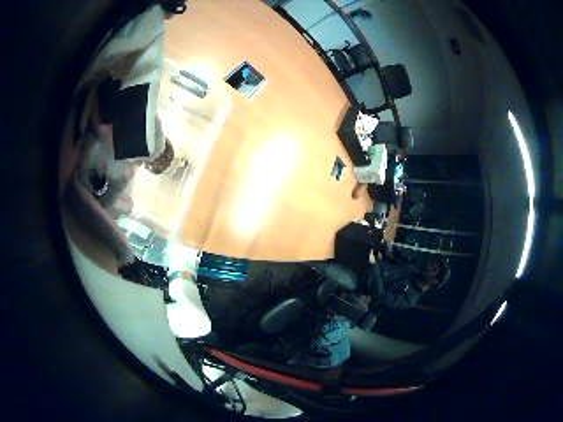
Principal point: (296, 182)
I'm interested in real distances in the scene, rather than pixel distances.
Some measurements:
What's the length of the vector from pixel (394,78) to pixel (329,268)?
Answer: around 178.7 cm
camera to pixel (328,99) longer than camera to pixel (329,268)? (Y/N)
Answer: N
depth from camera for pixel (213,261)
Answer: around 44.4 cm
